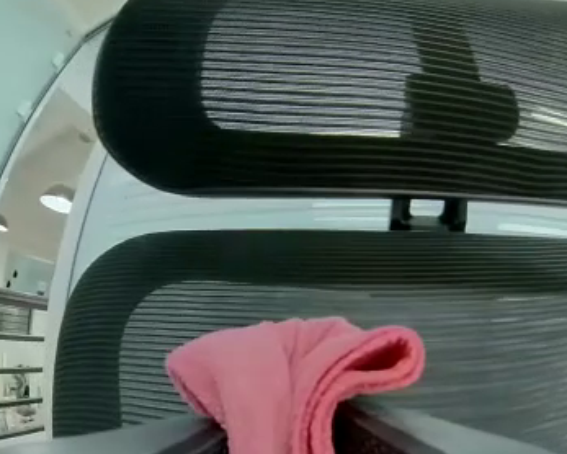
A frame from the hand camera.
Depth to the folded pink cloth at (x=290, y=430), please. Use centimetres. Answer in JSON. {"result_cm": 6.3}
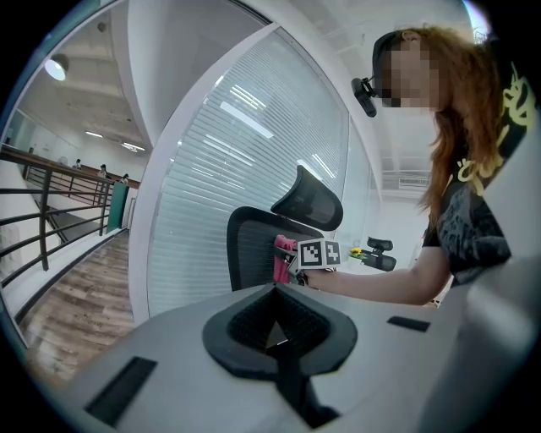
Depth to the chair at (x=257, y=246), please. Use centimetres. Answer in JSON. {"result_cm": 39.2}
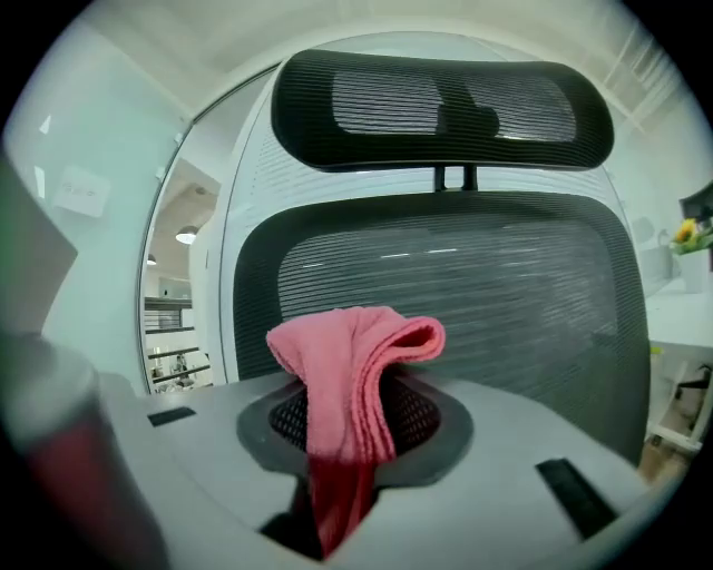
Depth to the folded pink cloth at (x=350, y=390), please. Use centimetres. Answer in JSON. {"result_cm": 7.5}
